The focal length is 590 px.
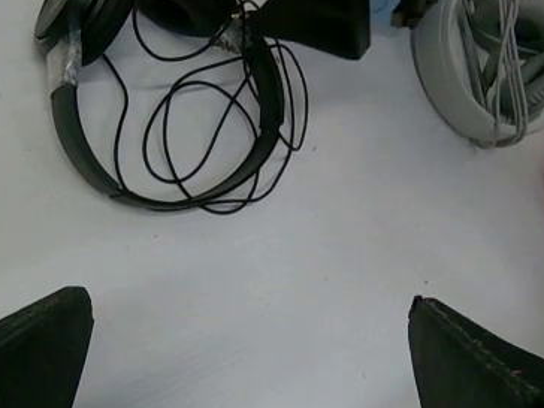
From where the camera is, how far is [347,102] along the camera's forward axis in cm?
51.6

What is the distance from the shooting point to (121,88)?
392 mm

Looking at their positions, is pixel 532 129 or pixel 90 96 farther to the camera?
pixel 532 129

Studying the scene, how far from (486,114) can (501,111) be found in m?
0.05

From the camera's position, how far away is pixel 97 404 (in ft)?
1.07

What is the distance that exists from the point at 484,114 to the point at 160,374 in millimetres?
390

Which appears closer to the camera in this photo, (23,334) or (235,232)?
(23,334)

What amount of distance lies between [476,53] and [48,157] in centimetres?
47.4

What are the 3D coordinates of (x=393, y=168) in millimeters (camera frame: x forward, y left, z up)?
(529, -109, 32)

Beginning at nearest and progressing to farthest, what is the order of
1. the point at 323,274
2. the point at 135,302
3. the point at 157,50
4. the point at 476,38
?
the point at 135,302 < the point at 157,50 < the point at 323,274 < the point at 476,38

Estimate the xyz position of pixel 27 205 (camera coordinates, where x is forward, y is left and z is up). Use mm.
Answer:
(336, 140, -1)

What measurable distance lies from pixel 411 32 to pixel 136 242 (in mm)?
370

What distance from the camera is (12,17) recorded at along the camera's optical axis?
362 millimetres

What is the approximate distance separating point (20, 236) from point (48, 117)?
77mm

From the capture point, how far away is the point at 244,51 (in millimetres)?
426

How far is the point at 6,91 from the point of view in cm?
34.7

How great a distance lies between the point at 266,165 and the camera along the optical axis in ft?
1.46

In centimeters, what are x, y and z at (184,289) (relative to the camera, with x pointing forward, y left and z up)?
(37.9, 5.7, -5.5)

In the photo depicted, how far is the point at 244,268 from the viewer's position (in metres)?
0.41

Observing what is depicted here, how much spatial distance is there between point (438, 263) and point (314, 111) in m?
0.18

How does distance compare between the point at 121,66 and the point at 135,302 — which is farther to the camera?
the point at 121,66

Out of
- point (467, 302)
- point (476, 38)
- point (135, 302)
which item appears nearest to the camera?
point (135, 302)

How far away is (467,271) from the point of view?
0.55 metres
